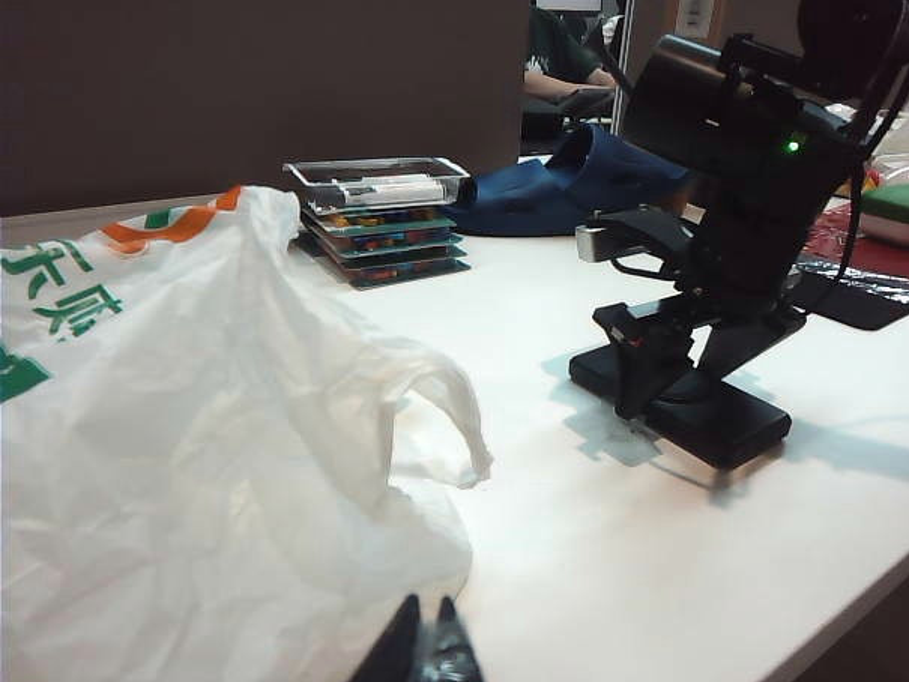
For the bag at x=215, y=546, what's the left/right correction for the gripper? I need it in inches. -> left 3.6 in
Advance the TCP 10 in along its approach direction: would it remain short of the bag at x=215, y=546? -> no
